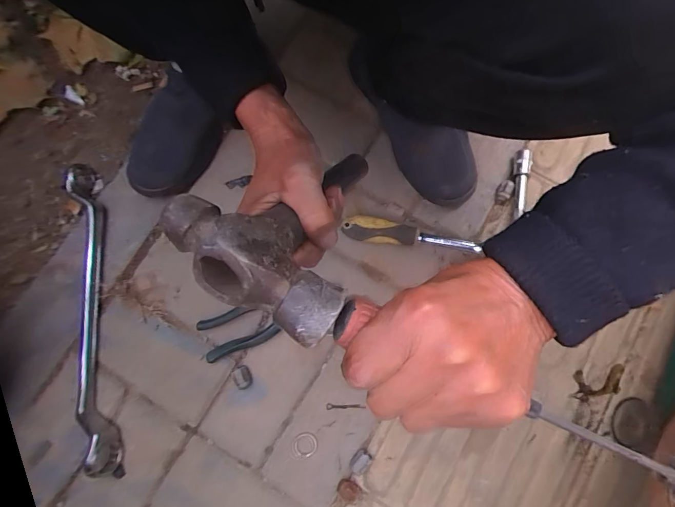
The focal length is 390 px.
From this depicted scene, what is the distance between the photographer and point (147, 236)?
0.554 m

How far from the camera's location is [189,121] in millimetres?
532

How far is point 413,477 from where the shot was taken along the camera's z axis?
49.9 cm

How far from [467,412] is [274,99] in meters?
0.258

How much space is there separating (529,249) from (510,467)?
42.5cm

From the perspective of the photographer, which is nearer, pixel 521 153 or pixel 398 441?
pixel 398 441

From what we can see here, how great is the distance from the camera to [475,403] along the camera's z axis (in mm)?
184

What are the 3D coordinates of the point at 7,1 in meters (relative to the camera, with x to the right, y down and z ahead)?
(-0.546, -0.418, 0.641)

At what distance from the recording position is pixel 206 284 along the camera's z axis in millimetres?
205

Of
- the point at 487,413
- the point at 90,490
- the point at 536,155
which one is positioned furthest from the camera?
the point at 536,155

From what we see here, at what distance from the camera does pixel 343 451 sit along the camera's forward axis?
502 mm

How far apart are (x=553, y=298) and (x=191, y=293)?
1.528ft

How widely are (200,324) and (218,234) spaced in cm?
36.3

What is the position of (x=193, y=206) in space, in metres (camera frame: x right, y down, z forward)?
(-0.078, -0.025, 0.209)

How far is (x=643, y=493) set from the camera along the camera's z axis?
49.7cm

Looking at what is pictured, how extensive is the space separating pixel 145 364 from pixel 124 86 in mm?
445

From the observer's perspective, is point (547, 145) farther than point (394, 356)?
Yes

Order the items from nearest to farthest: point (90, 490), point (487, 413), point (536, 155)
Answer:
point (487, 413), point (90, 490), point (536, 155)

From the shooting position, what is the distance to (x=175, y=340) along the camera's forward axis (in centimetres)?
52.9

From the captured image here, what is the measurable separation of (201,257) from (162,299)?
0.388 meters

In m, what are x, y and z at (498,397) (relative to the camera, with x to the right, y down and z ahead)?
(0.075, 0.067, 0.180)

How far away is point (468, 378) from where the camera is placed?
0.589 feet

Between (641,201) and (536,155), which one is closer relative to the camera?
(641,201)
